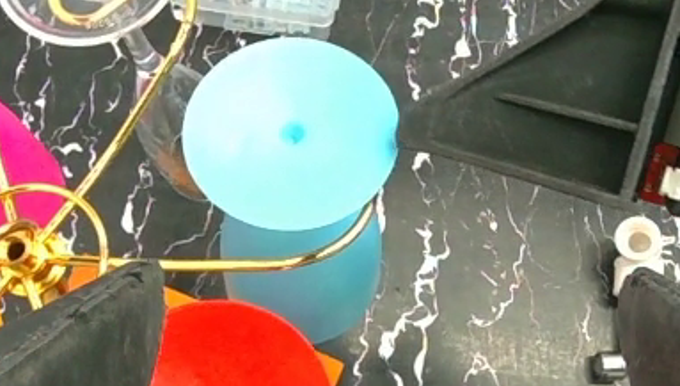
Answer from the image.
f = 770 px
Looking from the camera, how much further away is the spot at pixel (2, 34) than the spot at pixel (268, 157) in centimetres? Number only. 40.5
Need the closer of the spot at pixel (308, 376) and the spot at pixel (293, 66) to the camera. spot at pixel (308, 376)
How far into the scene is the spot at pixel (474, 246), counting from the camera in centimetres? Number only. 61.6
Say whether the spot at pixel (675, 365) sits closer to the lens than the spot at pixel (512, 54) does. Yes or no? yes
What's the straight distance from the spot at pixel (293, 66) over to the spot at pixel (675, 365) in centimetres? Number only. 19.2
Next, the distance between the spot at pixel (474, 246) and the spot at pixel (512, 54). [centimetres] Number only. 39.6
